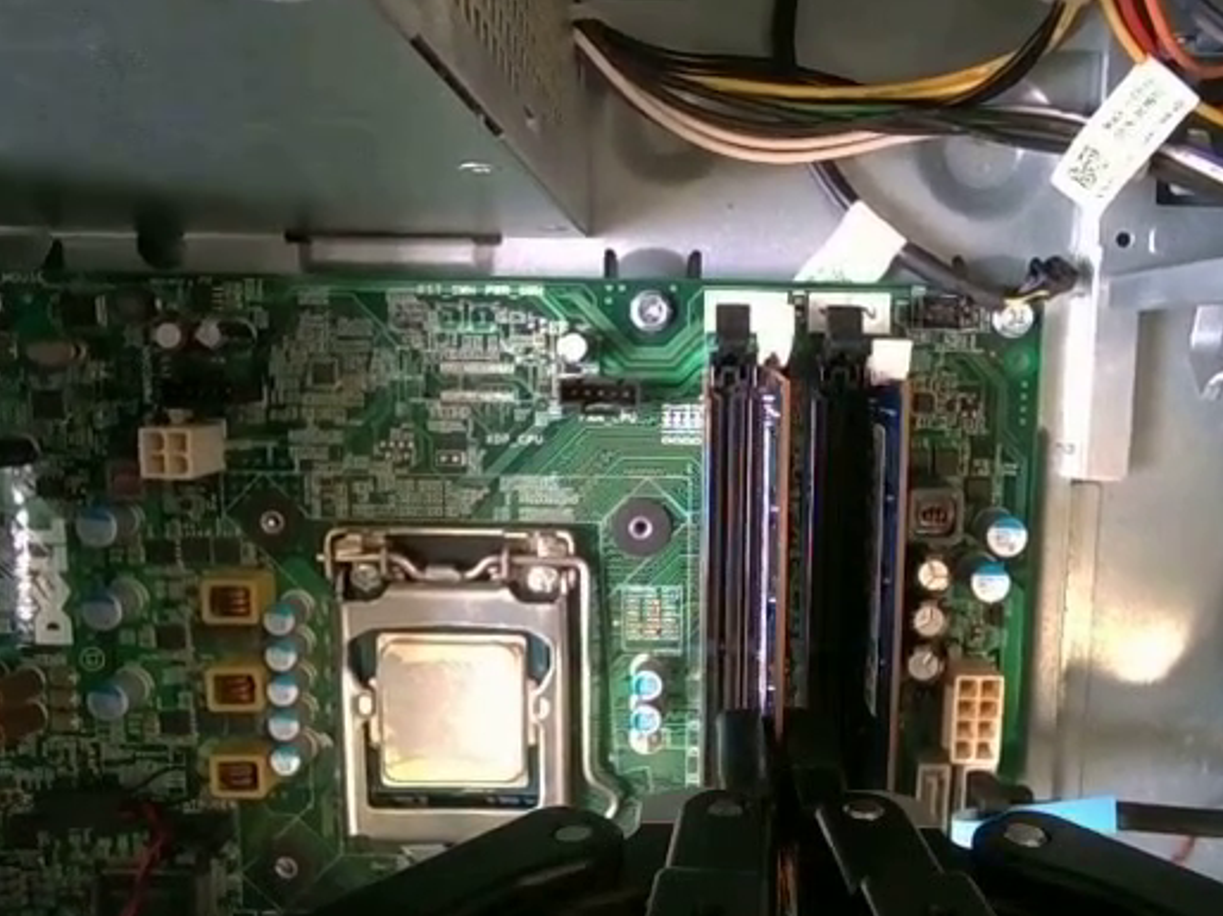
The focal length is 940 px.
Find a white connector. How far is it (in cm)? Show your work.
Pixel: (976, 712)
Edges: (973, 667), (973, 769)
Apparent span = 769 - 667 = 102 px
True span ≈ 2.1 cm
Depth = focal length * true span / apparent span = 940 * 2.1 / 102 = 19.4 cm
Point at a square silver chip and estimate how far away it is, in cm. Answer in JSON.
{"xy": [446, 712], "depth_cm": 19.1}
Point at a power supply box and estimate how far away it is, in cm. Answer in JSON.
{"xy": [201, 41], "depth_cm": 7.0}
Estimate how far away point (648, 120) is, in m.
0.19
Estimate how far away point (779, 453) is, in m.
0.17
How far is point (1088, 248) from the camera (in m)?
0.19
